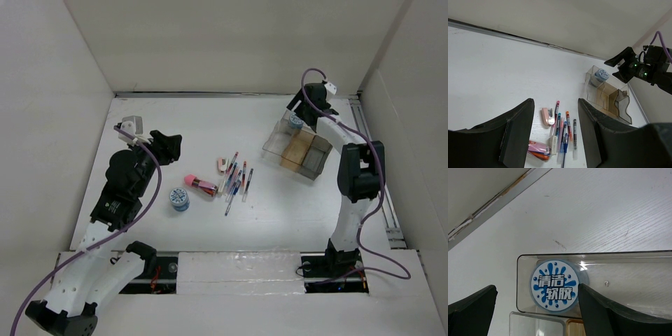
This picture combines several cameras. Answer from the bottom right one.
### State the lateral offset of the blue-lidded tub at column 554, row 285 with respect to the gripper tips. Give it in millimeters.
Right: 20 millimeters

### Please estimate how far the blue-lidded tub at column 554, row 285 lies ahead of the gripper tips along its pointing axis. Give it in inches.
Approximately 0.9 inches

